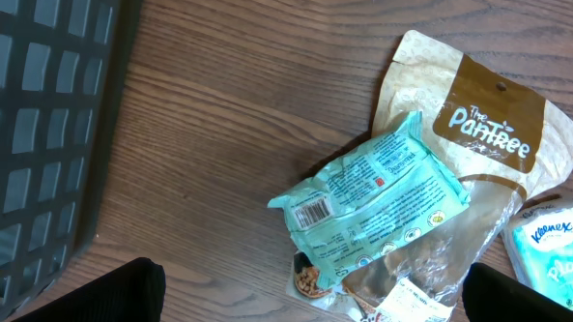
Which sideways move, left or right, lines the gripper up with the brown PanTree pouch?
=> Right
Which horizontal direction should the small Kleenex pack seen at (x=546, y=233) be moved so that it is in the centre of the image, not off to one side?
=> Left
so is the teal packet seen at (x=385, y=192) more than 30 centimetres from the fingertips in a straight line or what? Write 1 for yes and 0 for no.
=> 0
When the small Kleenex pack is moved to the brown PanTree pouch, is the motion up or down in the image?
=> Up
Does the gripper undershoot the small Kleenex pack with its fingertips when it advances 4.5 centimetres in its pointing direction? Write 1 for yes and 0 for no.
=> 1
